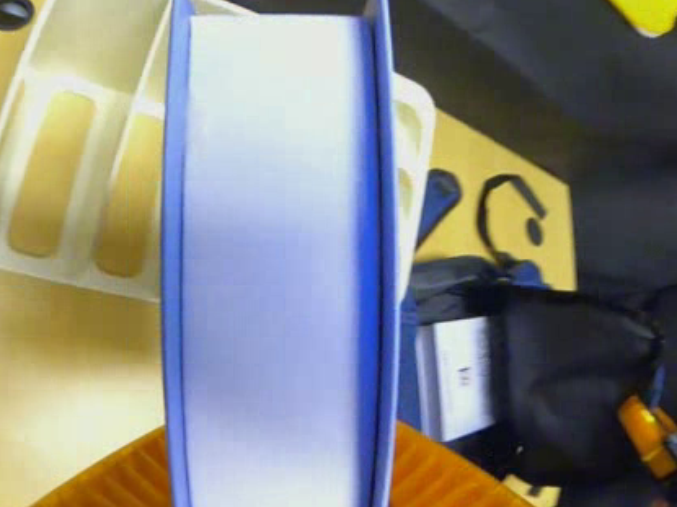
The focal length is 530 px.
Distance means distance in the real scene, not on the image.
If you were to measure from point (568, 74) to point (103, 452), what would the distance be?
731 mm

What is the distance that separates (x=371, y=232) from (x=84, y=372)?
0.39 meters

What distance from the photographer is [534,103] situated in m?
0.69

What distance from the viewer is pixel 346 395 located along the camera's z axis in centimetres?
9.4

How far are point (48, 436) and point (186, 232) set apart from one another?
1.276 feet

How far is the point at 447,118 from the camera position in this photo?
0.75 m

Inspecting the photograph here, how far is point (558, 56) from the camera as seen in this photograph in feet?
1.90

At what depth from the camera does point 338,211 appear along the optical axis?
3.68 inches

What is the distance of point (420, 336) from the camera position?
0.60m

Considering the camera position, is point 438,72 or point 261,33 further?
point 438,72

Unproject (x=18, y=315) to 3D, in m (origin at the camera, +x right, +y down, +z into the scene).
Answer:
(-0.260, 0.065, 0.365)

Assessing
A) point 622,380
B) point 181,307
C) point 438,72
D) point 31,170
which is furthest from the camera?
point 438,72

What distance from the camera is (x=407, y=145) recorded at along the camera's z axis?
434 mm

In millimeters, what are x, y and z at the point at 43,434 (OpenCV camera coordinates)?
(-239, 181, 358)

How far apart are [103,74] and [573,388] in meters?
0.63

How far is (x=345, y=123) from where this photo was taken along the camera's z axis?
9.3cm

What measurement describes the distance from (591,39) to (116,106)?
0.56m

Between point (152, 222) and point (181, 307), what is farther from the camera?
point (152, 222)

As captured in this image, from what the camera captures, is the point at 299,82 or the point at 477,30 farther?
the point at 477,30

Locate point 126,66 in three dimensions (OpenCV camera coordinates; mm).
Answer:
(-185, -185, 398)

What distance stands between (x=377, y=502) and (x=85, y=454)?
1.276 feet

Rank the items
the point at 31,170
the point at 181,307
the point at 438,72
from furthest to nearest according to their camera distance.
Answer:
the point at 438,72
the point at 31,170
the point at 181,307

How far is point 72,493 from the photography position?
9.0cm
